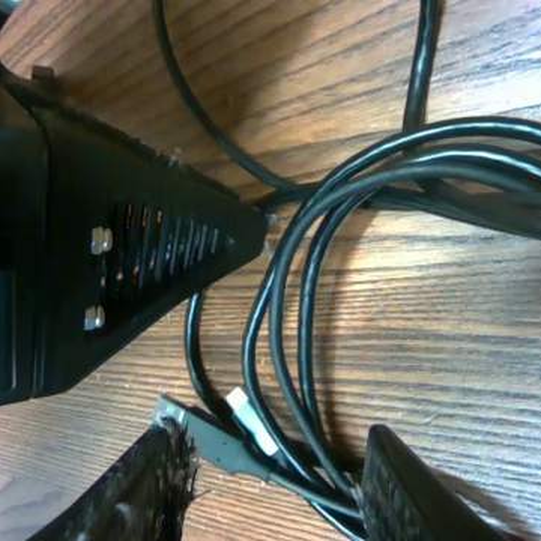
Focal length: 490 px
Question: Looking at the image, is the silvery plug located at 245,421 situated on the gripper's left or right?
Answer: Left, I think.

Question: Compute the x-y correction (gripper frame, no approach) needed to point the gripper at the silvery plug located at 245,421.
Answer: You'd move 0.01 m to the left and 0.06 m down.

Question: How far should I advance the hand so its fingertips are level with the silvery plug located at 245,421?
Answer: The silvery plug located at 245,421 is 0.07 m ahead.

